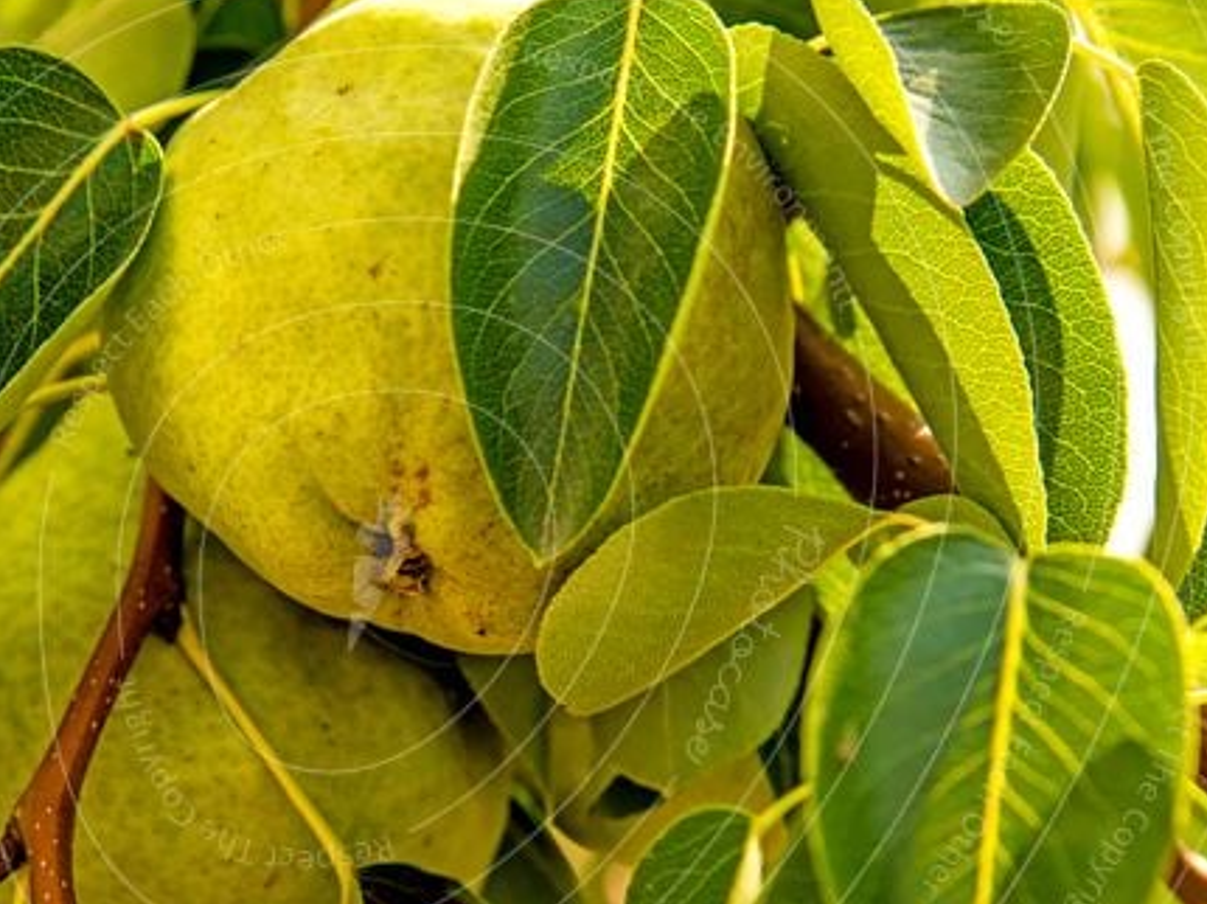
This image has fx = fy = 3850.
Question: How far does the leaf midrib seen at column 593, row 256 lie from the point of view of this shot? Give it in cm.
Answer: 40.8 centimeters.

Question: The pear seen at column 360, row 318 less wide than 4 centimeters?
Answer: No.

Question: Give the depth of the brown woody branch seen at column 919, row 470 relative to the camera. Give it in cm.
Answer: 50.4 centimeters.

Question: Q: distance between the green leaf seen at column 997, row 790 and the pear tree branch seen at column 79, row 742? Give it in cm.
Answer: 13.8 centimeters.

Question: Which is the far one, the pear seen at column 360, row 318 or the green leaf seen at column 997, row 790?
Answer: The pear.

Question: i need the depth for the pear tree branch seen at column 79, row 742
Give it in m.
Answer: 0.471 meters.

